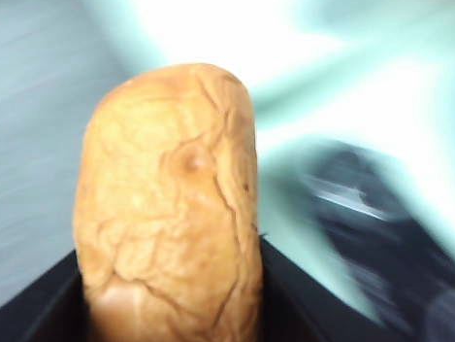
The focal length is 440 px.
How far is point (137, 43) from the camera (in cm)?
24.6
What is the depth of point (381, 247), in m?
0.192
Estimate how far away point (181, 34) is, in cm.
21.4
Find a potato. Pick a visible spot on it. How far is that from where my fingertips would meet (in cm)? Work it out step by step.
Where the fingertips would meet: at (175, 253), depth ≈ 12.3 cm
Potato: at (167, 237), depth ≈ 9.0 cm
Forward = object depth - fingertip depth = 9.0 - 12.3 = -3.3 cm
Right of the fingertips ≈ -0.2 cm
Down from the fingertips ≈ -1.1 cm
Straight-line distance = √(forward² + right² + down²) = √((-3.3)² + (-0.2)² + (-1.1)²) = 3.5 cm
